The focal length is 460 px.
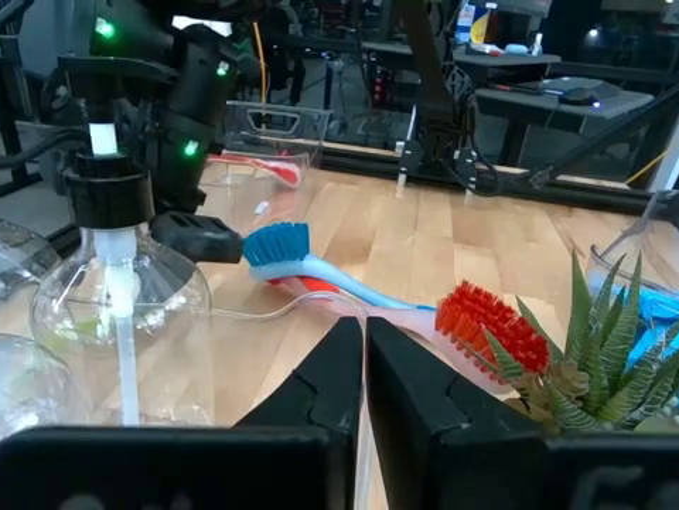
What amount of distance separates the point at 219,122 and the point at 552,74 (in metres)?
1.776

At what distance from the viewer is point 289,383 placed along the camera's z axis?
7.2cm

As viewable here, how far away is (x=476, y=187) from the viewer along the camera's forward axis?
2.411 ft

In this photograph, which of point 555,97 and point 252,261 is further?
point 555,97

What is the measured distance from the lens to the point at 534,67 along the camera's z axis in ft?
5.211

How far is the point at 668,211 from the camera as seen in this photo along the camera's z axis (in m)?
0.712

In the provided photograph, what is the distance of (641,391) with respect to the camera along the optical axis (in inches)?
8.09

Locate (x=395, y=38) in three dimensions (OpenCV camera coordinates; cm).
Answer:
(19.2, -75.1, 160.5)

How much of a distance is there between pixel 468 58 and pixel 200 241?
4.372ft

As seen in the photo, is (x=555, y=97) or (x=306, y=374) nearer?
(x=306, y=374)

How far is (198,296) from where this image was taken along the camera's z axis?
200 millimetres

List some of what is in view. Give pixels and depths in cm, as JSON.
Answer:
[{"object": "red brush", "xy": [485, 319], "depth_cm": 26.6}]

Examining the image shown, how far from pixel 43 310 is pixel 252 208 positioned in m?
0.371

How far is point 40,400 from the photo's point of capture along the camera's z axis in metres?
0.136

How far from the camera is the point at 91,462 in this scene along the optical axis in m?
0.034

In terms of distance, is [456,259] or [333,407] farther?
[456,259]

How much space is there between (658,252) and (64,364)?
0.683 meters

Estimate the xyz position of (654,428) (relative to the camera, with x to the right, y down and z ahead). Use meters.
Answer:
(0.142, 0.079, 0.211)
